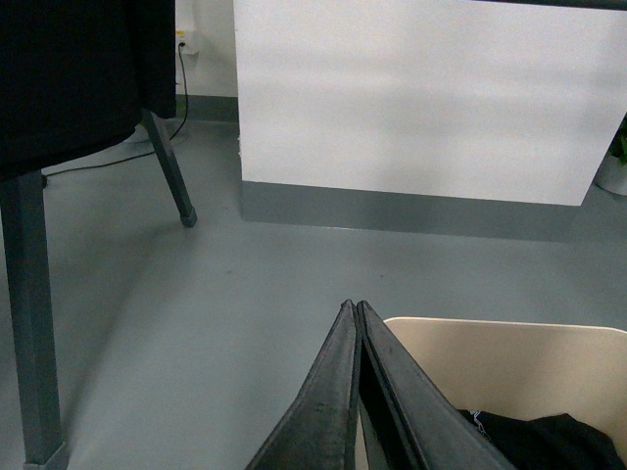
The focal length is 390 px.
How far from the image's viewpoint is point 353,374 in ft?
0.237

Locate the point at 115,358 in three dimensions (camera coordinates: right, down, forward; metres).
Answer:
(-0.370, 0.221, 0.726)

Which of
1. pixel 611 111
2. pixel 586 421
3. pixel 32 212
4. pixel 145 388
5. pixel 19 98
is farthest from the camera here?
pixel 611 111

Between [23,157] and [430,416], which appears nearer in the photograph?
[430,416]

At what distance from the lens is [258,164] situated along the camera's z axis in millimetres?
1055

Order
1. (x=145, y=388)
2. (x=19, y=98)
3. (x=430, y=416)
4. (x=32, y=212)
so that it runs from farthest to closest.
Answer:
1. (x=145, y=388)
2. (x=32, y=212)
3. (x=19, y=98)
4. (x=430, y=416)

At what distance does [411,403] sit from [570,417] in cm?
62.7

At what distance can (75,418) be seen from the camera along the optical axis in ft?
2.049

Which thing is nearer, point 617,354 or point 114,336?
point 617,354

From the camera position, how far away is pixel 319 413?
0.063 meters

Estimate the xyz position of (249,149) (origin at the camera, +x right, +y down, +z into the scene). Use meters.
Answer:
(-0.168, -0.241, 1.032)

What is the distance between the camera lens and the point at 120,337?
2.519 feet

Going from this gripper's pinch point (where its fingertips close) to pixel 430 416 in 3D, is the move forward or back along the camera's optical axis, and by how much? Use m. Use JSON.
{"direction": "back", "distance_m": 0.039}

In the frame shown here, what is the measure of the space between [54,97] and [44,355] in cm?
34.1

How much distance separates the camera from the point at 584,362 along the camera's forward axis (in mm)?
502

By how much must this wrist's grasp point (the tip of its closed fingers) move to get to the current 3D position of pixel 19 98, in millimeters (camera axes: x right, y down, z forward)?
(-249, -134, 212)

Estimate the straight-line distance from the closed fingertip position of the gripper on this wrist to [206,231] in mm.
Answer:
1058

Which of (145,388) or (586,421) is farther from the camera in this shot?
(145,388)

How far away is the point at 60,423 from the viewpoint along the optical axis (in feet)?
1.828

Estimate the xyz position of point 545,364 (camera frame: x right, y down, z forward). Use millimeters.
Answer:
(304, 163, 508)

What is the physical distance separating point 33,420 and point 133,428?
145mm

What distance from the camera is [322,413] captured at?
0.063 m

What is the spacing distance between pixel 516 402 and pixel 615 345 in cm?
14.8

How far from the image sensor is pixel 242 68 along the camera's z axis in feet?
2.994

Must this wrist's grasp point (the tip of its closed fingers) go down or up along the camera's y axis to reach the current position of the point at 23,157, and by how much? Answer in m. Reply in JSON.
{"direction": "up", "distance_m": 0.090}

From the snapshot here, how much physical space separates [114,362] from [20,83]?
1.824ft
